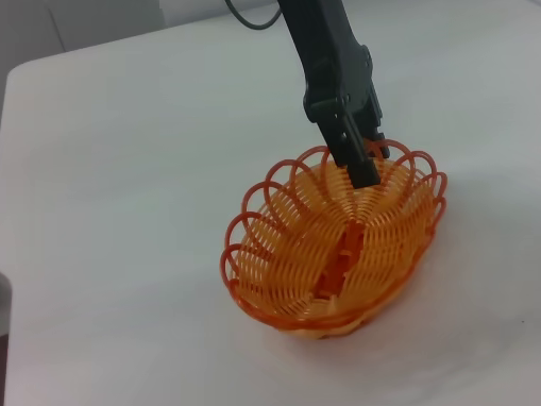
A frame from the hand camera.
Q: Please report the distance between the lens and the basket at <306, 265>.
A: Roughly 0.422 metres.
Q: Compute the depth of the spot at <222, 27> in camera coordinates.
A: Roughly 0.841 metres.
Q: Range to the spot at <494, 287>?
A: Roughly 0.386 metres.
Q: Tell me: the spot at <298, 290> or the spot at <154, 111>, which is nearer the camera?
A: The spot at <298, 290>.
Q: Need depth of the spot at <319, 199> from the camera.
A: Roughly 0.462 metres.
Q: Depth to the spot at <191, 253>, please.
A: Roughly 0.465 metres.
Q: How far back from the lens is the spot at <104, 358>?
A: Roughly 0.396 metres.
